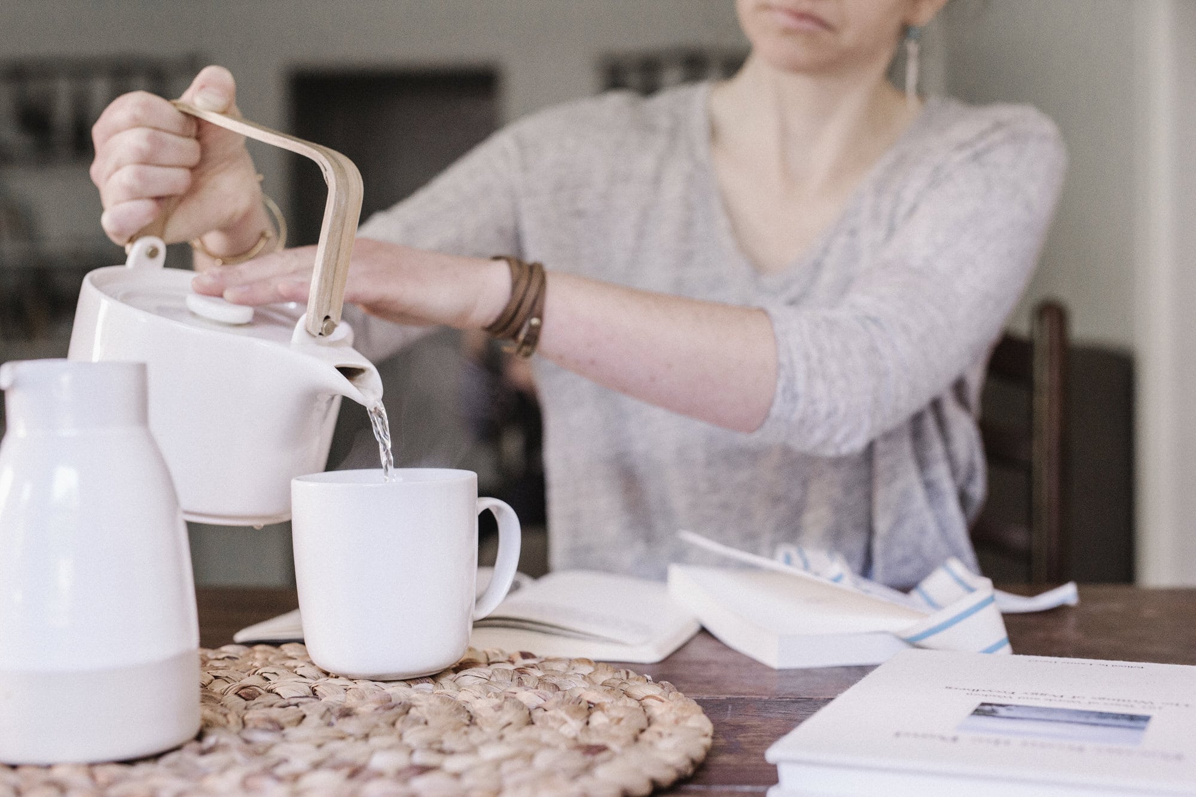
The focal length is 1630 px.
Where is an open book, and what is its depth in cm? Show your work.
Location: (556, 619)
Opposite edges: (233, 637), (692, 615)
Size in pixels = sqrt((692 - 233)^2 + (637 - 615)^2) = 460 px
Physical size ≈ 27.6 cm
Depth = focal length * physical size / size in pixels = 1630 * 27.6 / 460 = 97.8 cm
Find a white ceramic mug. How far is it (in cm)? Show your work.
Location: (393, 568)
Opposite edges: (307, 650), (475, 487)
Size in pixels = sqrt((475 - 307)^2 + (650 - 487)^2) = 234 px
Physical size ≈ 11.5 cm
Depth = focal length * physical size / size in pixels = 1630 * 11.5 / 234 = 80.1 cm
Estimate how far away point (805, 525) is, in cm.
142.0
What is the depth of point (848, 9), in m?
1.288
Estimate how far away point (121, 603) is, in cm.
69.2
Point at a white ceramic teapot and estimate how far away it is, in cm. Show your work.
Location: (237, 360)
Opposite edges: (219, 522), (258, 127)
Size in pixels = sqrt((258 - 219)^2 + (522 - 127)^2) = 397 px
Physical size ≈ 20.4 cm
Depth = focal length * physical size / size in pixels = 1630 * 20.4 / 397 = 83.8 cm
